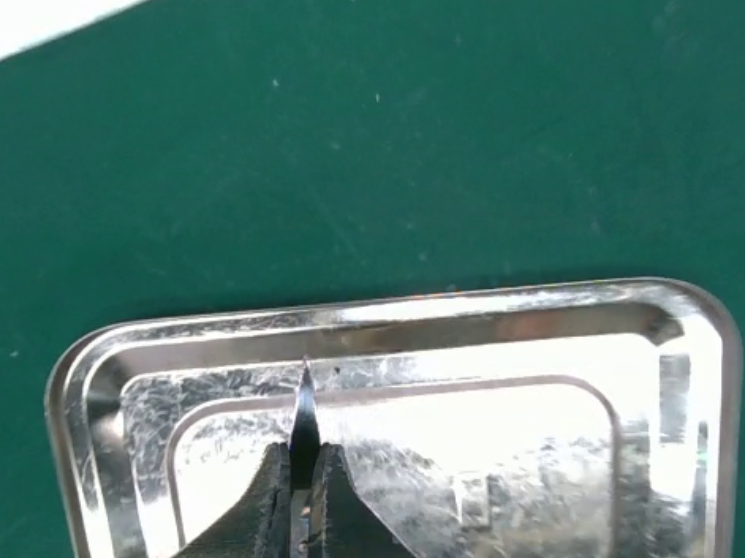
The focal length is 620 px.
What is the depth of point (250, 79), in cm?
20.3
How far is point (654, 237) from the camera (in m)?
0.214
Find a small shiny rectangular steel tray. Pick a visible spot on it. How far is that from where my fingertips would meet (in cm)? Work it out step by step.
Where the fingertips would meet: at (311, 450), depth ~ 14.8 cm
Small shiny rectangular steel tray: at (537, 437), depth ~ 23.1 cm
Ahead = object depth - fingertip depth = 23.1 - 14.8 = 8.3 cm
Right of the fingertips ~ 8.0 cm
Down from the fingertips ~ 0.9 cm
Distance = sqrt(ahead**2 + right**2 + down**2) = sqrt(8.3**2 + 8.0**2 + 0.9**2) = 11.6 cm
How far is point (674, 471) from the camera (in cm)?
23.2
